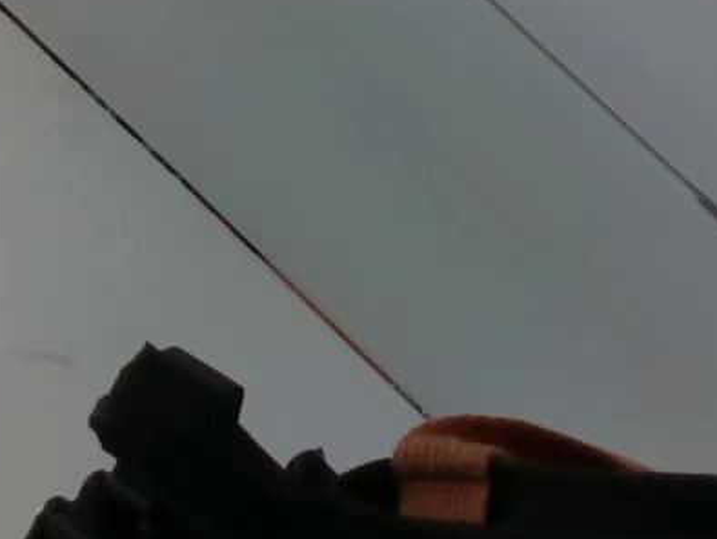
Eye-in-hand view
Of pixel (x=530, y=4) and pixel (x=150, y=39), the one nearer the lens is pixel (x=530, y=4).
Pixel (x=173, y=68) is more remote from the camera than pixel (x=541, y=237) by 0.14 m.
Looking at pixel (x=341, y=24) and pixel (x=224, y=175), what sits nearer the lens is pixel (x=341, y=24).
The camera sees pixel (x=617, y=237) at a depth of 0.55 m.
